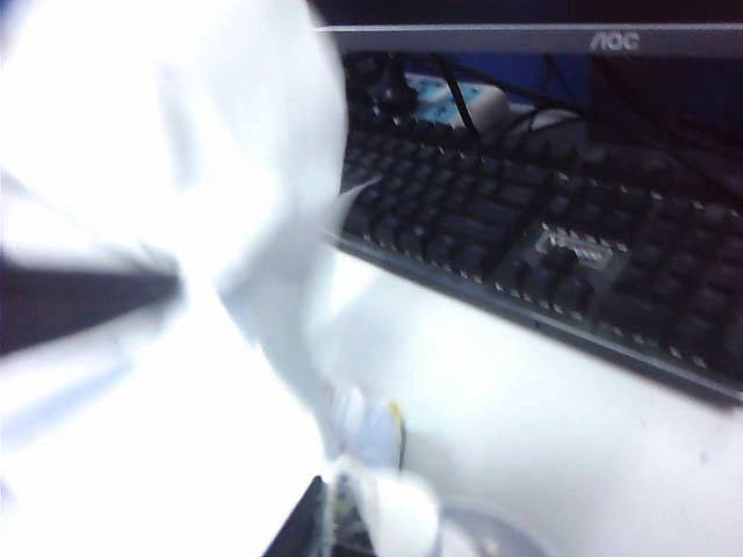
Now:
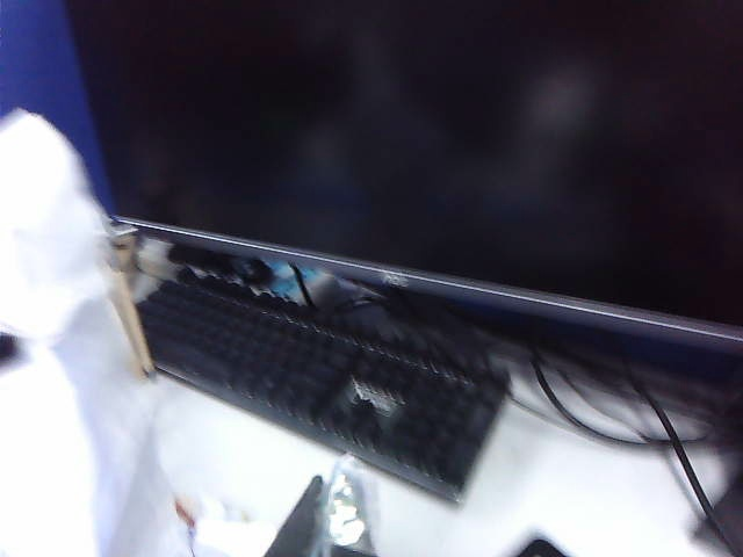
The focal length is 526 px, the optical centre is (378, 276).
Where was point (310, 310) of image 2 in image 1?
[471, 134]
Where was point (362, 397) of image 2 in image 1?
[556, 243]
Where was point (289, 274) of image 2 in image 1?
[438, 96]
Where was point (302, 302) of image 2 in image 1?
[459, 124]
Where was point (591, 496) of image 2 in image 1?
out of view
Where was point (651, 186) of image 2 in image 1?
out of view
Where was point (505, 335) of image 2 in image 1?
out of view
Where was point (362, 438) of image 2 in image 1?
[562, 301]
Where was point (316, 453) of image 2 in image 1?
[489, 322]
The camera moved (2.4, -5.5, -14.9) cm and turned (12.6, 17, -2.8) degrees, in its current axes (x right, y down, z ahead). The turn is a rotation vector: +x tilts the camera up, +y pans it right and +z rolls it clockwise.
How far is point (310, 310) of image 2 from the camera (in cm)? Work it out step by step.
In image 1: (471, 134)
Lens distortion: small
With the camera's turn undone = (471, 134) rotated by (-12.6, -17, 2.8) degrees = (316, 255)
Parallax in y = 255 - 310 = -55 px
Pixels from centre = 255 - 276 = -21 px
Depth = (focal length * move down - pixels from centre * move ahead) / parallax = (526 * (-5.5) - (-21) * (-14.9)) / (-55) = (-2893 - 312.9) / (-55) = -3205.9 / (-55) = 58.3 cm
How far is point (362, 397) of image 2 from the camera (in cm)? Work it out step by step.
In image 1: (556, 243)
Lens distortion: small
With the camera's turn undone = (556, 243) rotated by (-12.6, -17, 2.8) degrees = (393, 364)
Parallax in y = 364 - 397 = -33 px
Pixels from centre = 364 - 276 = 88 px
Depth = (focal length * move down - pixels from centre * move ahead) / parallax = (526 * (-5.5) - 88 * (-14.9)) / (-33) = (-2893 - (-1311.2)) / (-33) = -1581.8 / (-33) = 47.9 cm
